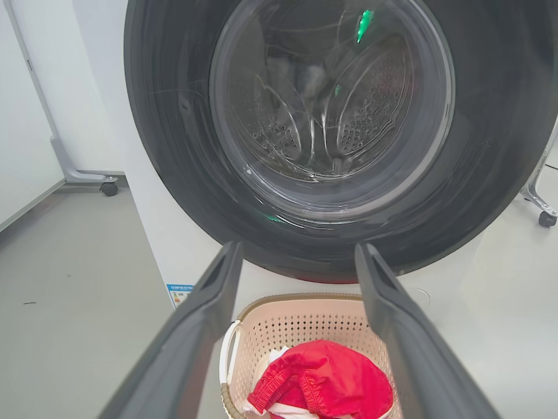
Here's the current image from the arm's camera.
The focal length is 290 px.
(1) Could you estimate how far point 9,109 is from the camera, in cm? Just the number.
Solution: 86.2
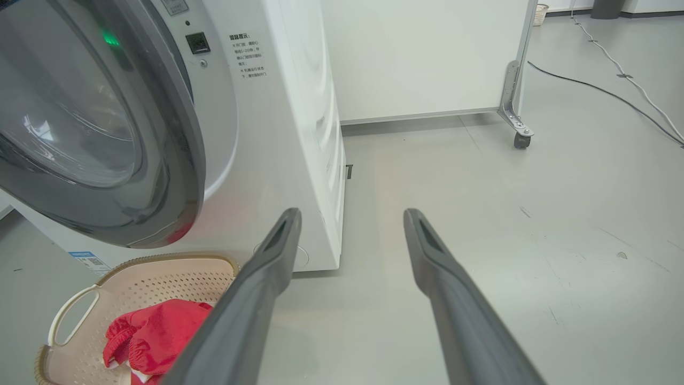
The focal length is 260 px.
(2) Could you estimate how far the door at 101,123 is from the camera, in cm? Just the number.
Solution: 36.9
